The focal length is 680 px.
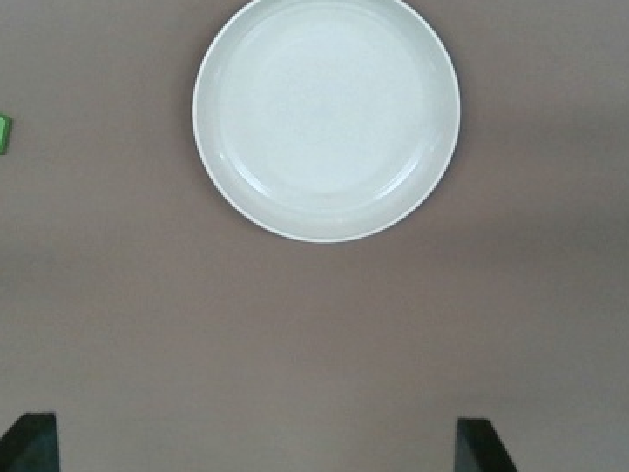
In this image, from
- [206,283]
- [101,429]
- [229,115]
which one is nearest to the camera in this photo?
[229,115]

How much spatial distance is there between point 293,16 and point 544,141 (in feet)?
0.721

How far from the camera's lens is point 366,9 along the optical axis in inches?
18.84

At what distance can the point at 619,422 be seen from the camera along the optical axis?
62.6cm

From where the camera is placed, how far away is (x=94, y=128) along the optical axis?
20.46 inches

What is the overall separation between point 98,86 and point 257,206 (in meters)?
0.153

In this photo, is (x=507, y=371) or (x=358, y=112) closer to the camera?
(x=358, y=112)

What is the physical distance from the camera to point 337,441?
0.630m

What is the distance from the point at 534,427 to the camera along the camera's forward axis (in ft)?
2.057

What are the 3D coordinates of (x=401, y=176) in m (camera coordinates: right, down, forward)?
(0.068, -0.047, 0.529)

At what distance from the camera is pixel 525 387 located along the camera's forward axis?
612 mm

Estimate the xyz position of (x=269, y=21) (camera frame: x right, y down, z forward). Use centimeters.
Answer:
(-3.3, -15.7, 48.2)

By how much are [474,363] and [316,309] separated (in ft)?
0.489

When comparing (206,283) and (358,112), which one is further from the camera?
(206,283)

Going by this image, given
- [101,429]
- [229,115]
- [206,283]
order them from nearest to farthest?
[229,115] → [206,283] → [101,429]

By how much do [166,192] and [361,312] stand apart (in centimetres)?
19.2

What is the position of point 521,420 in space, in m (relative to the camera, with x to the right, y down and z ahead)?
(0.188, 0.167, 0.624)

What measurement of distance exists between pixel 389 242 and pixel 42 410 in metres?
0.346

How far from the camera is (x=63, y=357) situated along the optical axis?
59.5 cm

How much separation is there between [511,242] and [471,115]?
0.375ft

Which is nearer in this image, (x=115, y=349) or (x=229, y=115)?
(x=229, y=115)

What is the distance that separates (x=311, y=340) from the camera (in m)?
0.591

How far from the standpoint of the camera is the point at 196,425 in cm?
62.2
